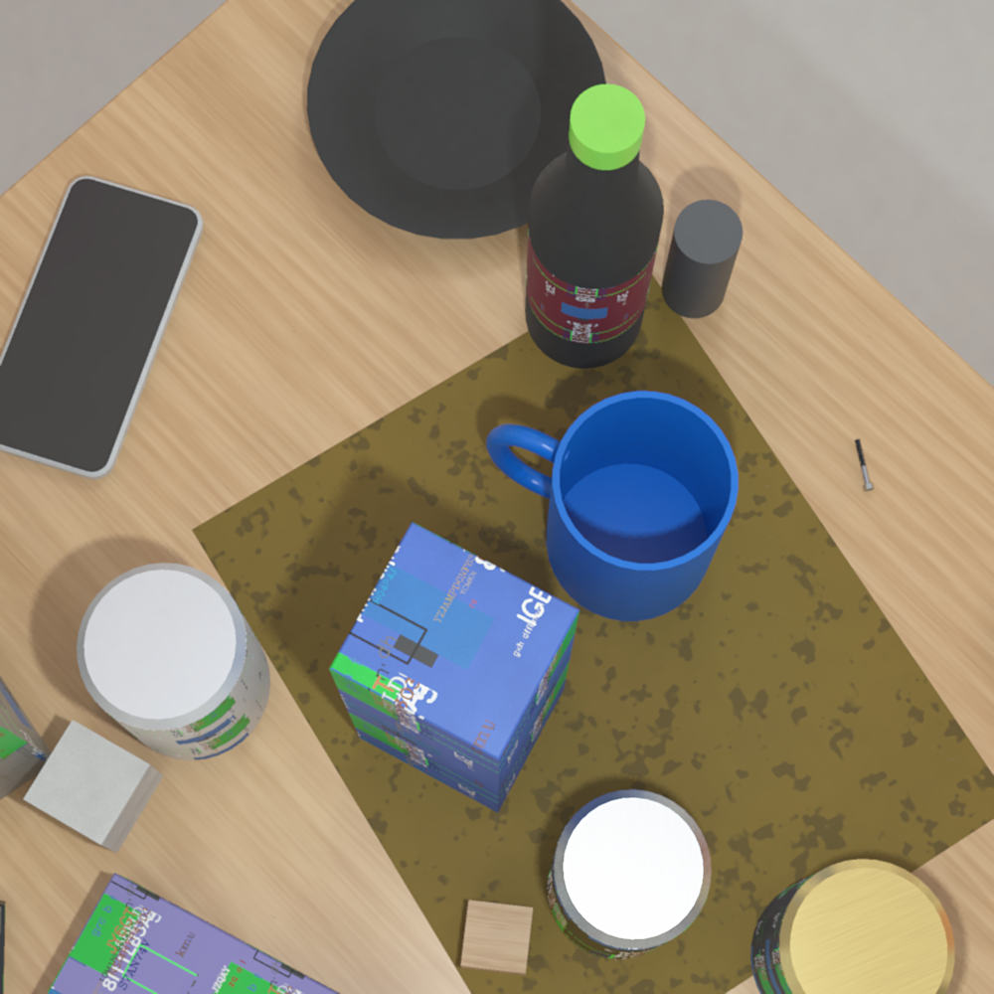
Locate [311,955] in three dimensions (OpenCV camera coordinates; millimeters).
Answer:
(-87, 216, 980)

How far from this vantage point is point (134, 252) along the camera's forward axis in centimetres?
106.0

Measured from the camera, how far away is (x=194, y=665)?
90.3 cm

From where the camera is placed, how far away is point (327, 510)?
103.4cm

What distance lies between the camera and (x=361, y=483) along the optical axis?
1.038 meters

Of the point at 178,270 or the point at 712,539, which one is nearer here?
the point at 712,539

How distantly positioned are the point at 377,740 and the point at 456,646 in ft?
0.548

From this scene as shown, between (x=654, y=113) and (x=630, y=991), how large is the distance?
17.59 inches

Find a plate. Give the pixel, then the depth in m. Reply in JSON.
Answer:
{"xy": [447, 107], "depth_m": 1.085}

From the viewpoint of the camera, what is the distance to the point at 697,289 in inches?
40.14

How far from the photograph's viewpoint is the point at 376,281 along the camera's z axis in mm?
1065

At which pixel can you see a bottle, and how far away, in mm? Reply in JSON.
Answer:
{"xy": [593, 235], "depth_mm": 900}

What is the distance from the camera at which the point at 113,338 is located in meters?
1.048

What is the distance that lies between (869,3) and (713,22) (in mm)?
147

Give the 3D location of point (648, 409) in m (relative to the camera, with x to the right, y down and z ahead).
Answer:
(0.069, -0.040, 0.946)

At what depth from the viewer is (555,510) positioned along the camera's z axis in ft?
3.049

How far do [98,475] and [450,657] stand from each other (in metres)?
0.289

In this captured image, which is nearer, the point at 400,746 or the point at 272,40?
the point at 400,746
